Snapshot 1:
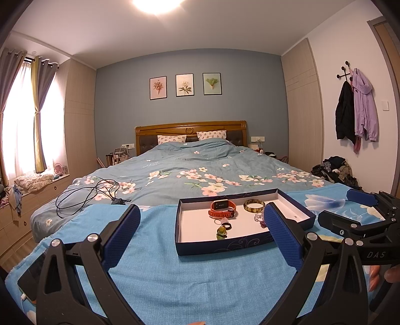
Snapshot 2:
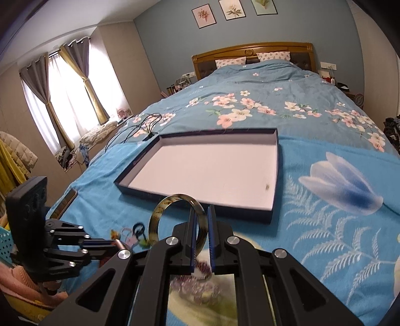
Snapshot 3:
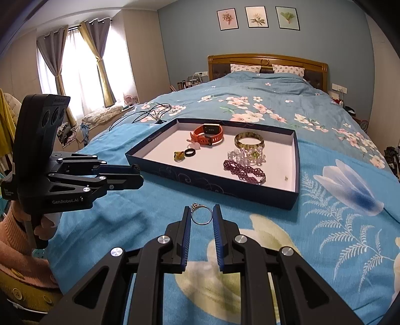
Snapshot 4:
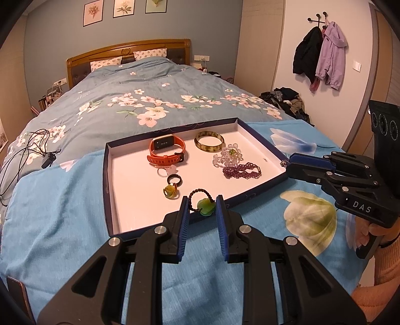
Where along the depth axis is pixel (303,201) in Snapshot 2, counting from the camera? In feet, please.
0.6 feet, roughly.
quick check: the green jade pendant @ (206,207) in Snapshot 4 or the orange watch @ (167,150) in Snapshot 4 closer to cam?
The green jade pendant is closer to the camera.
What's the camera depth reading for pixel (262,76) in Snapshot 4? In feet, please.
About 6.0 feet from the camera.
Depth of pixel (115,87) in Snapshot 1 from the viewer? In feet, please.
It's about 7.4 feet away.
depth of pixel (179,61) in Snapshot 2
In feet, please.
About 6.9 feet from the camera.
